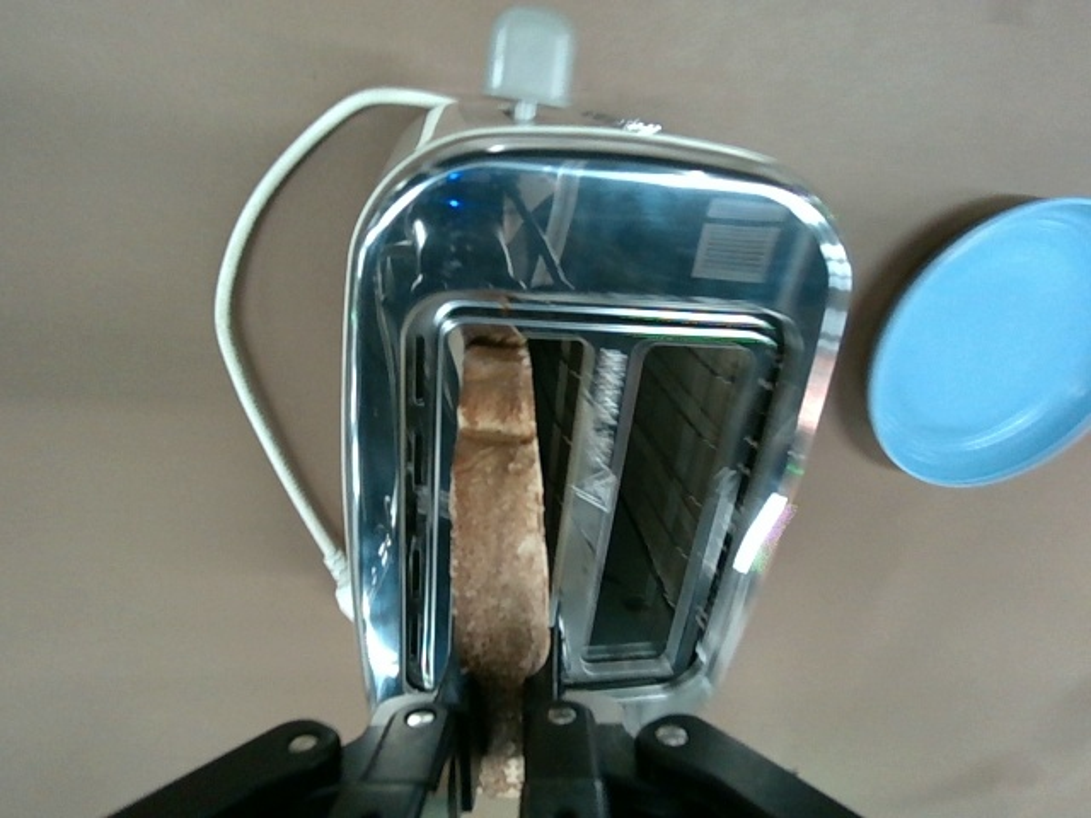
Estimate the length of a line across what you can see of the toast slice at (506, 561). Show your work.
Physical size ≈ 1.9 cm
Edges: (450, 563), (547, 561)
Size in pixels = sqrt((547 - 450)^2 + (563 - 561)^2) = 97 px
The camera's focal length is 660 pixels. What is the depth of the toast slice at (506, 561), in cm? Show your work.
Distance from the camera = focal length * physical size / size in pixels = 660 * 1.9 / 97 = 12.9 cm
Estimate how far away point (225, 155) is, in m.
0.32
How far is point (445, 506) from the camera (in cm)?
20.8
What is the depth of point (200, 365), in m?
0.36
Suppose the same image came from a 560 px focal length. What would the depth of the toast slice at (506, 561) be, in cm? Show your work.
Distance from the camera = focal length * physical size / size in pixels = 560 * 1.9 / 97 = 11.0 cm
